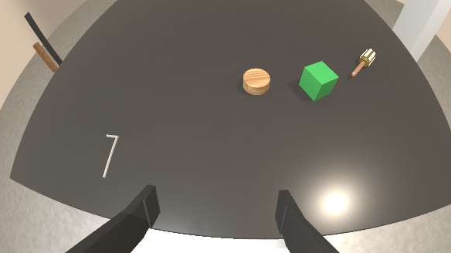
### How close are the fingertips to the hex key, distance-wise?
24.1 cm

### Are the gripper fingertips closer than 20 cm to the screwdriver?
no

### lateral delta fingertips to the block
right by 13.7 cm

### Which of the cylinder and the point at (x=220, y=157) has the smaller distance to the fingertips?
the point at (x=220, y=157)

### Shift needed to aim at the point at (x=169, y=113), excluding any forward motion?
left by 9.5 cm, up by 2.6 cm

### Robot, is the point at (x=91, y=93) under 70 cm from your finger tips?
yes

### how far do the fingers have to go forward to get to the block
18.2 cm

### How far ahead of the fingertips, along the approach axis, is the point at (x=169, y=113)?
20.0 cm

